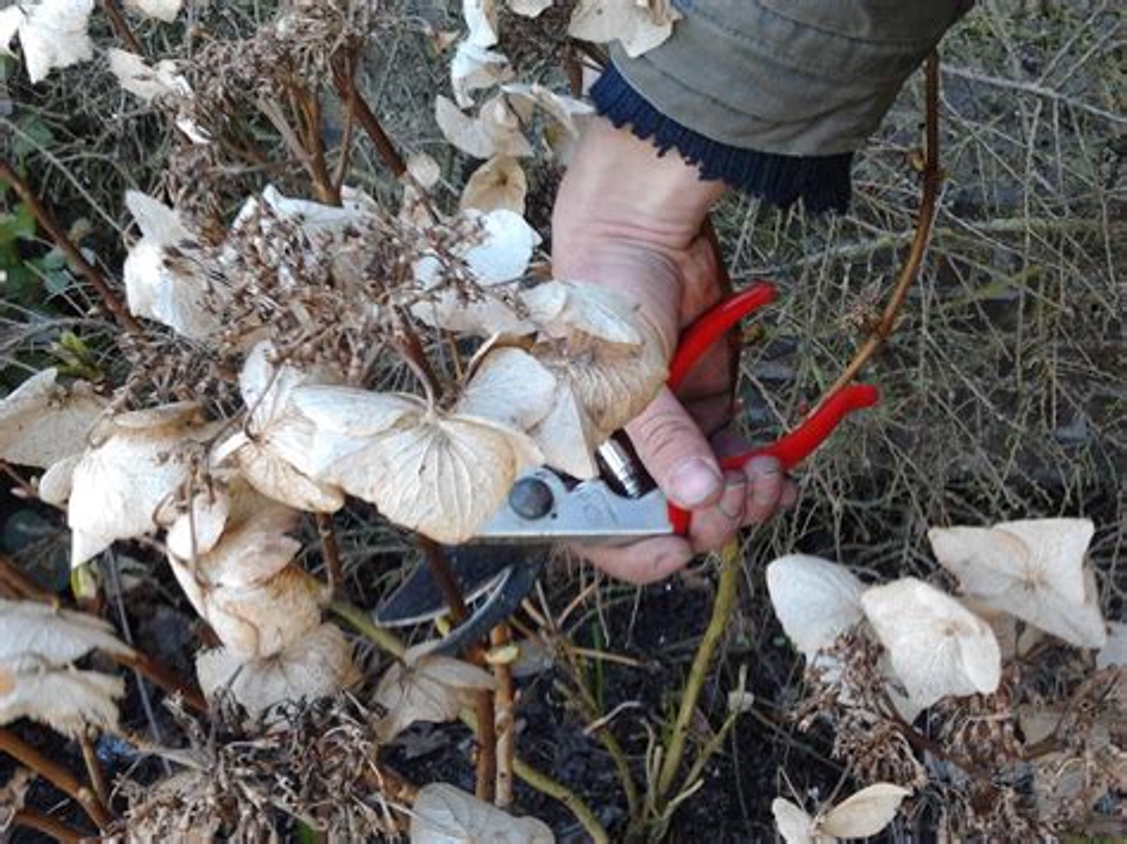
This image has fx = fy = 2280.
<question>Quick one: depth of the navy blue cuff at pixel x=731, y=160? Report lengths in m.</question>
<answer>0.813 m</answer>
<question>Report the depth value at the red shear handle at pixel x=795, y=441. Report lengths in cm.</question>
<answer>84.9 cm</answer>
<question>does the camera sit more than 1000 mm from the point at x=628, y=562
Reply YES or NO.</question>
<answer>NO</answer>
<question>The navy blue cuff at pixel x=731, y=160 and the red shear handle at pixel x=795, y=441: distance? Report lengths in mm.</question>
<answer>110 mm</answer>
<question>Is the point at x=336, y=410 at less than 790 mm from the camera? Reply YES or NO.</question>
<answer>YES</answer>
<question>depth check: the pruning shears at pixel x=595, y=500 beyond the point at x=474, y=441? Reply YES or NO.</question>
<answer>YES</answer>
